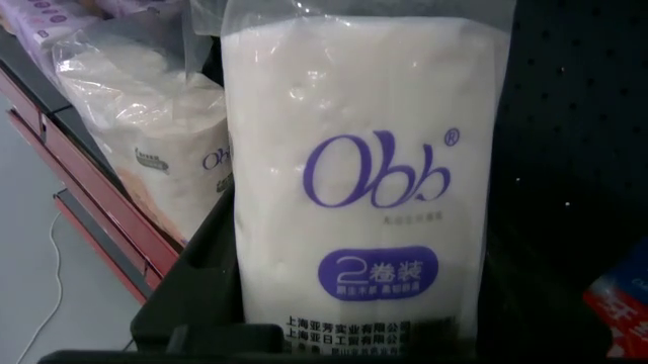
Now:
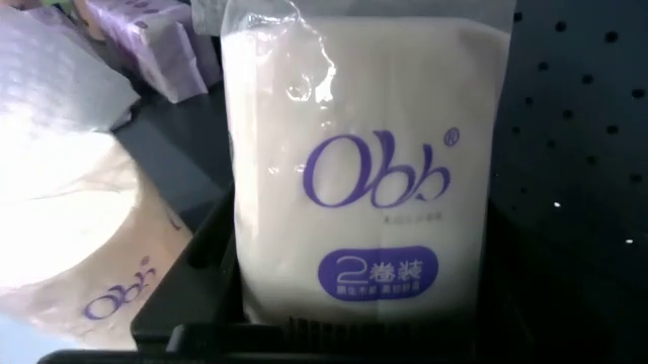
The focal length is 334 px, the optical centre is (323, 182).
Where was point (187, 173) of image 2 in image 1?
hidden
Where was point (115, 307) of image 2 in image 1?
[214, 166]
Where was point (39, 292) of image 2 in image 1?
[191, 142]
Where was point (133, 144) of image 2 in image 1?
hidden
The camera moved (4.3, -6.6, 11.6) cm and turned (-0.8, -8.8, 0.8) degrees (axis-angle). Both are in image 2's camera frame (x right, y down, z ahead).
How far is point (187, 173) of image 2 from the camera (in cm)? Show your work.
In image 1: hidden, so can't triangulate
Depth by eye ≈ 37.4 cm
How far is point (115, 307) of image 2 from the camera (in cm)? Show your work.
In image 1: (214, 166)
Lens distortion: small
Corrected for the turn = (214, 166) rotated by (0.8, 8.8, -0.8) degrees = (268, 163)
Shift in x = 268 - 115 = 153 px
Pixels from centre = 268 - 323 = -55 px
Depth = (focal length · move right - pixels from centre · move ahead) / shift = (334 · 4.3 - (-55) · 11.6) / 153 = (1436.2 - (-638)) / 153 = 2074.2 / 153 = 13.6 cm
